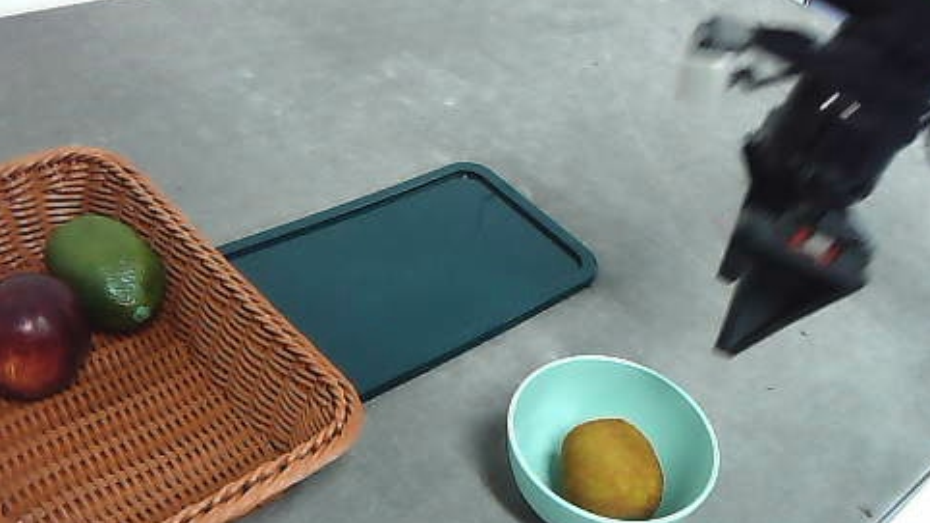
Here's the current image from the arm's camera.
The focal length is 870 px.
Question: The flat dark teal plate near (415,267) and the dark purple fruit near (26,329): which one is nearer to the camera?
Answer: The dark purple fruit.

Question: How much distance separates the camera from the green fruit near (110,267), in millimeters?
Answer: 496mm.

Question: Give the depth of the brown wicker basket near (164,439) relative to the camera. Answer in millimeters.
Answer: 486mm.

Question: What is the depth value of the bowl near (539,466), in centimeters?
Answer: 51.4cm.

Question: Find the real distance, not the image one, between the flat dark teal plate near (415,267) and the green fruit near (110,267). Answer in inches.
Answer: 8.2in.

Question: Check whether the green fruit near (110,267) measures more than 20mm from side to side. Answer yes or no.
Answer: Yes.

